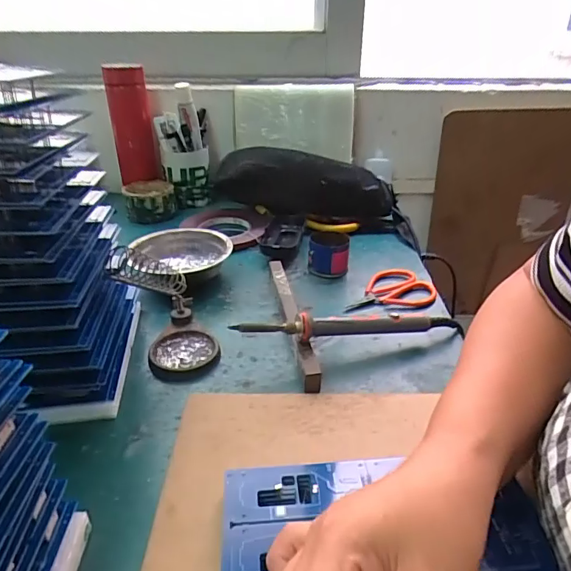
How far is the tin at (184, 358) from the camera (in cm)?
45.9
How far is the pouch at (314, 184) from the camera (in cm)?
69.9
